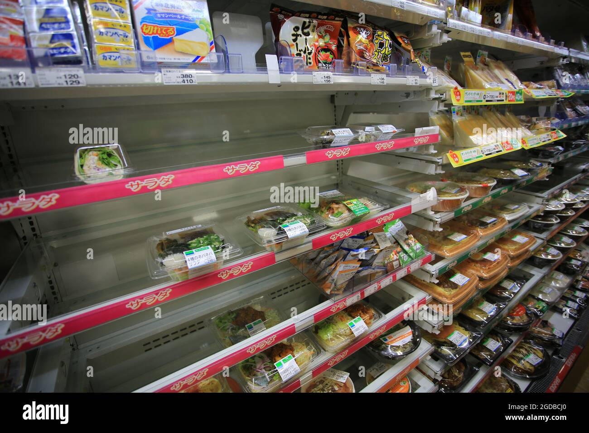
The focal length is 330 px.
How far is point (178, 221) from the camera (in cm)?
78.2
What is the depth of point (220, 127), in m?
0.80
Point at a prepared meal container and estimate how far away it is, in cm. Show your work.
Location: (190, 251)
Opposite edges: (147, 259), (235, 242)
Apparent span = sqrt((235 - 147)^2 + (259 - 242)^2) = 90 px
True span ≈ 17.4 cm
Distance = focal length * true span / apparent span = 330 * 17.4 / 90 = 63.8 cm
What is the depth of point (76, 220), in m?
0.68
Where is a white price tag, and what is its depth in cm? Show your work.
Location: (60, 77)
Opposite edges: (36, 76), (85, 78)
Apparent span = sqrt((85 - 36)^2 + (78 - 76)^2) = 49 px
True span ≈ 6.3 cm
Distance = focal length * true span / apparent span = 330 * 6.3 / 49 = 42.4 cm
